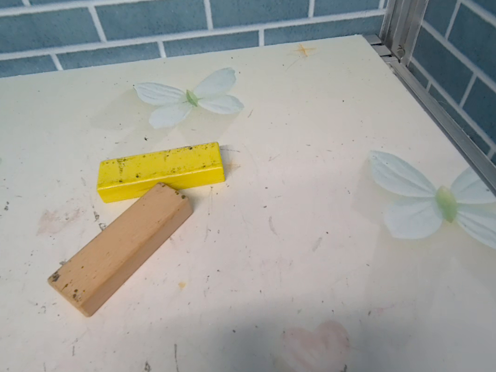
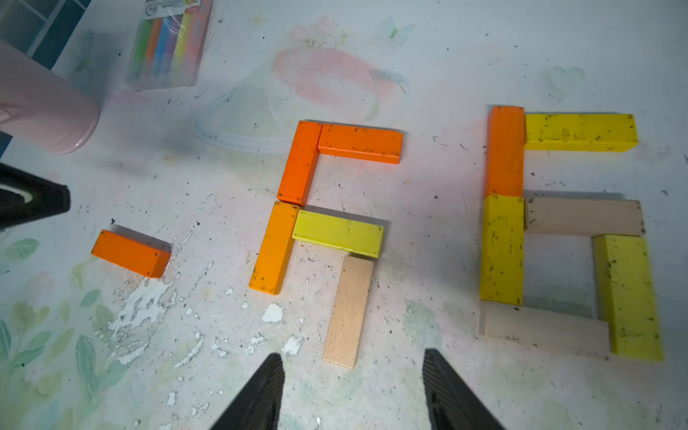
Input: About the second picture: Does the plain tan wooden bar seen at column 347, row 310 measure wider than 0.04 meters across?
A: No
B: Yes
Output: A
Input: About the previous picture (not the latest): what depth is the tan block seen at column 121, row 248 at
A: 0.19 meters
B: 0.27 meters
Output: A
